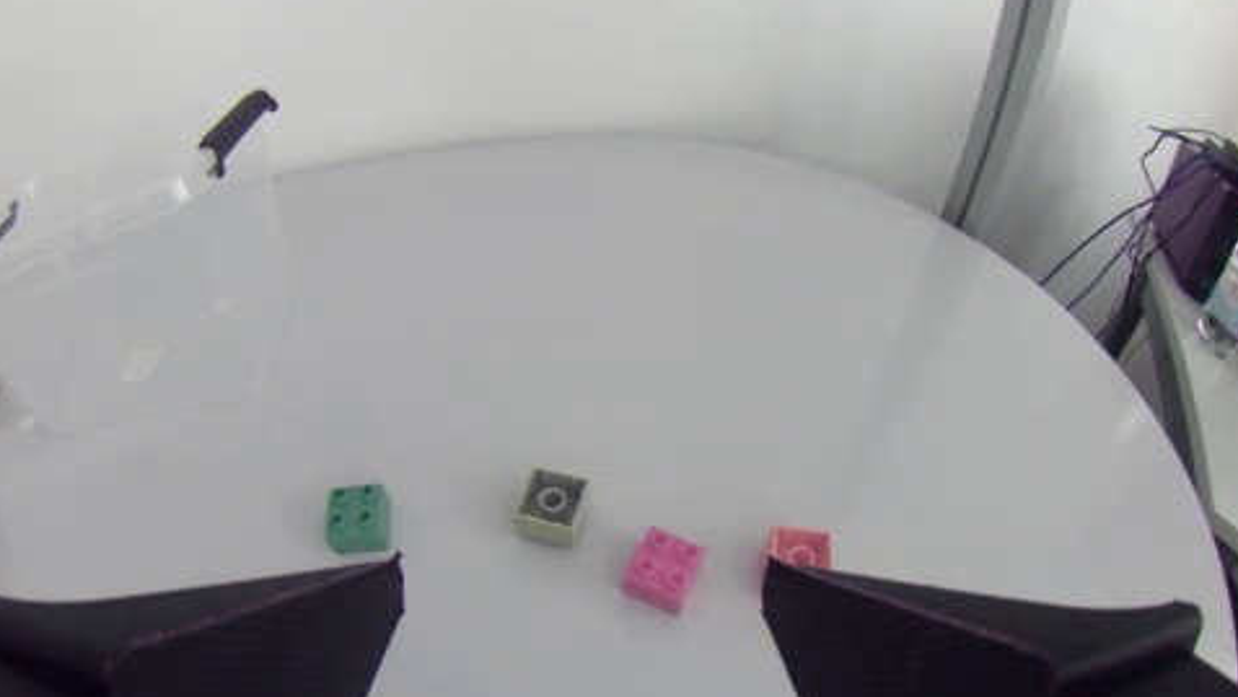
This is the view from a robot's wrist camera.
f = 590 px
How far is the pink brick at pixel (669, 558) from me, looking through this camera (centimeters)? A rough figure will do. 28
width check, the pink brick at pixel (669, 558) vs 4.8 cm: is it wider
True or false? False.
